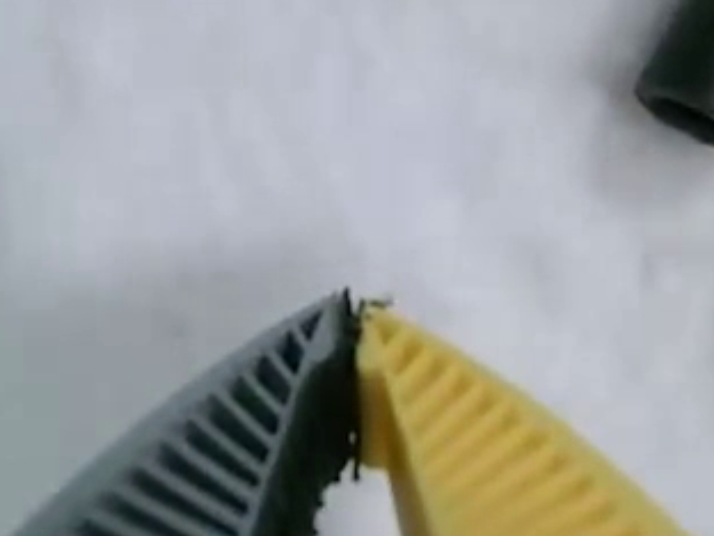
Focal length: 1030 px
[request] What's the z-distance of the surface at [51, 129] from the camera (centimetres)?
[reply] 15.1 centimetres
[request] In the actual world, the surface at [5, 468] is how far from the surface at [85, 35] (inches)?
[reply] 2.4 inches
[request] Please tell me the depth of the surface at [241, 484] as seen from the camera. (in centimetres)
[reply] 10.0 centimetres
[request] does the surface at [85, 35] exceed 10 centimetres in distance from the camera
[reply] yes
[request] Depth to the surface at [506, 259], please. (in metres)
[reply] 0.143 metres
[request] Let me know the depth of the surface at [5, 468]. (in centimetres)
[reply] 14.9 centimetres
